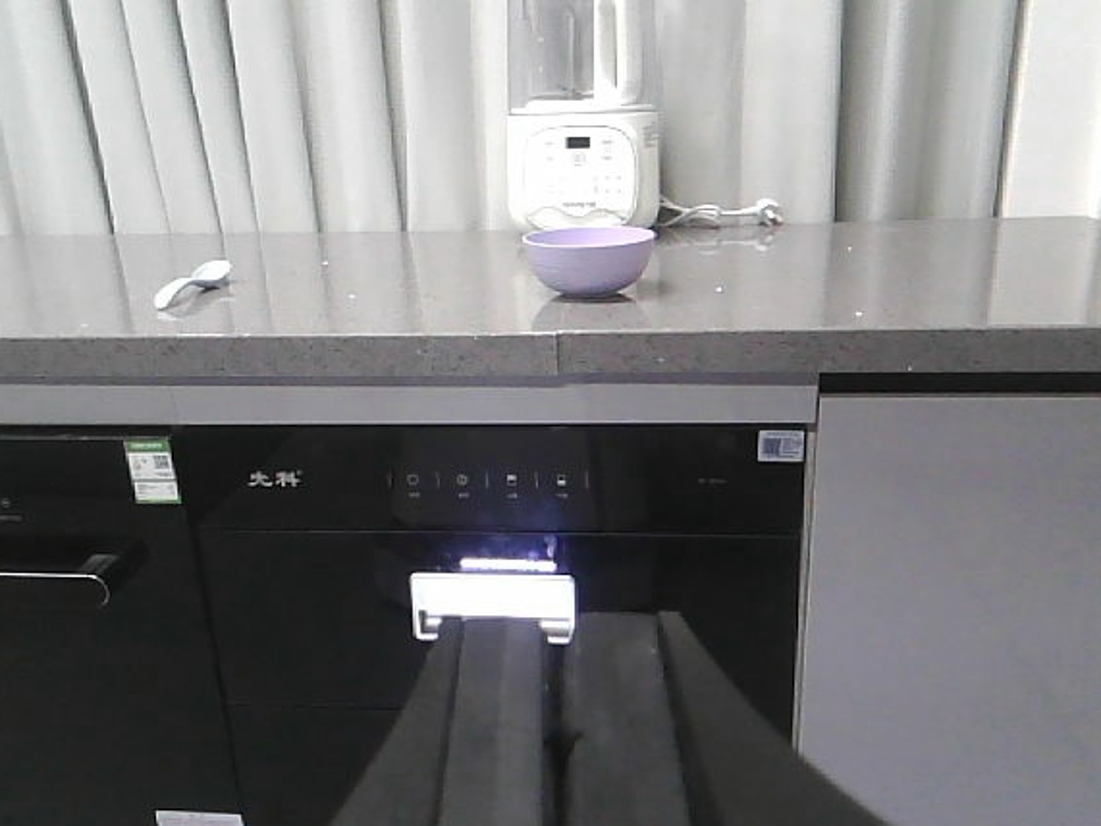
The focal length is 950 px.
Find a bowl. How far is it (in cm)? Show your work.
Pixel: (592, 261)
Endpoints: (529, 262), (648, 262)
Apparent span = 648 − 529 = 119 px
Real span ≈ 11.8 cm
Distance = focal length × real span / apparent span = 950 × 11.8 / 119 = 94.2 cm
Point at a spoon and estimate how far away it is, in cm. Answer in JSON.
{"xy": [213, 273], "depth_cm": 108.0}
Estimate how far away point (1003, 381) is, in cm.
82.7
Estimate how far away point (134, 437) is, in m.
0.915
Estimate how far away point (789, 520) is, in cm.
88.8
